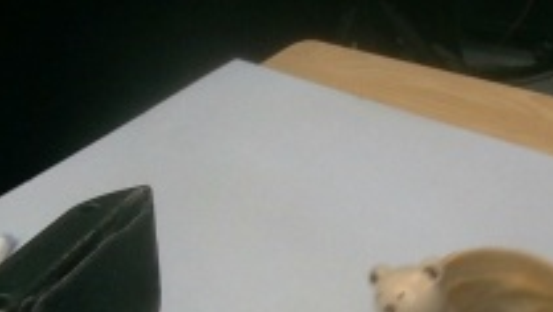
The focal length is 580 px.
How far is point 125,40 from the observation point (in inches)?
45.62

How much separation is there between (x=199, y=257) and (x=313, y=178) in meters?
0.10

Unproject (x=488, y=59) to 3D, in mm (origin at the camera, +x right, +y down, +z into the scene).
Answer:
(629, -288, 1661)

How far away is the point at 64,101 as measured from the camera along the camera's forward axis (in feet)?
3.62

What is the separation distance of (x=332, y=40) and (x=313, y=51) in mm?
922

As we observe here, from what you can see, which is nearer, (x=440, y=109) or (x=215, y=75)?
(x=440, y=109)

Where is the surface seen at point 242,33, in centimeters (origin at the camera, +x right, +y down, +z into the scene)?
(-7.4, -28.0, 135.1)

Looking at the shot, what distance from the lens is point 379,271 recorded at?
217mm

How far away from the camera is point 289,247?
0.39 metres

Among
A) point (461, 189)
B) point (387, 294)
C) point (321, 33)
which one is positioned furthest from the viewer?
point (321, 33)

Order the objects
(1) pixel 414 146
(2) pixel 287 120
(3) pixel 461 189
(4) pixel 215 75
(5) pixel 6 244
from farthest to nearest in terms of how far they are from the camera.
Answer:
1. (4) pixel 215 75
2. (2) pixel 287 120
3. (5) pixel 6 244
4. (1) pixel 414 146
5. (3) pixel 461 189

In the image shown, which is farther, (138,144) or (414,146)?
(138,144)

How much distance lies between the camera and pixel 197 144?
0.53 metres

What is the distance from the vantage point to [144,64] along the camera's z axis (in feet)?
3.92

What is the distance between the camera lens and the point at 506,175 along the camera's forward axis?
0.38 m

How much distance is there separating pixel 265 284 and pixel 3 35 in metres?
0.83

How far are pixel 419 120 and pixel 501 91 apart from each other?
97 mm

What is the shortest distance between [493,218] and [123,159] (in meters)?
0.34

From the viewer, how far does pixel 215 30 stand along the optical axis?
130.0cm

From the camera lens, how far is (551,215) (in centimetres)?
33.7

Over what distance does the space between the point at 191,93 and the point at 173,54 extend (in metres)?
0.65

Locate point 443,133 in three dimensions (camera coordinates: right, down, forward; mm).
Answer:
(131, -18, 440)

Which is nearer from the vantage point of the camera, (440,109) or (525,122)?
(525,122)
